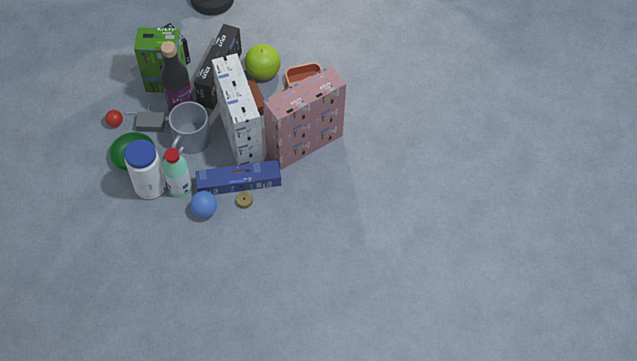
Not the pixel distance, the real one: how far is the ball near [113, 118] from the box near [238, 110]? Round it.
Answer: about 0.3 m
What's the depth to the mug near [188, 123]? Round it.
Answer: about 2.0 m
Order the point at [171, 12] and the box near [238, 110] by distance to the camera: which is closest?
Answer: the box near [238, 110]
